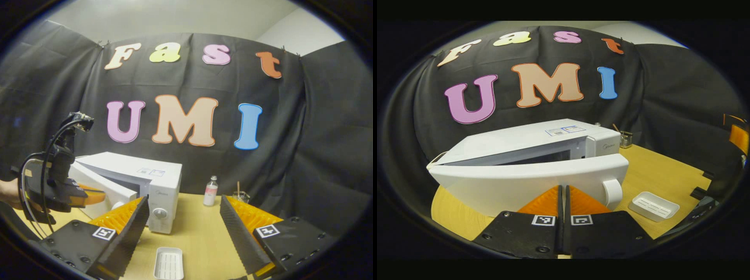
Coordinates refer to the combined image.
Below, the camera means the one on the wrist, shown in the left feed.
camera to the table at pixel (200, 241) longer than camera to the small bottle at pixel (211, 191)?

No

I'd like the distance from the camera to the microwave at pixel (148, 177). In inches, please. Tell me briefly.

The microwave at pixel (148, 177) has a depth from the camera of 16.0 in.

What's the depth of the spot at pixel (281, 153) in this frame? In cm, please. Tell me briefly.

Looking through the camera, the spot at pixel (281, 153) is about 75.0 cm away.

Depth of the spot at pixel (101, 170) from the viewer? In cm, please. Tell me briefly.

Along the camera's viewing axis, the spot at pixel (101, 170) is 39.0 cm out.

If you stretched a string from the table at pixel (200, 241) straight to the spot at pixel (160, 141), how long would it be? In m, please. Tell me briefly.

distance from the table at pixel (200, 241) to the spot at pixel (160, 141) is roughly 0.634 m

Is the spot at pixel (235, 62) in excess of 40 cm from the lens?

Yes

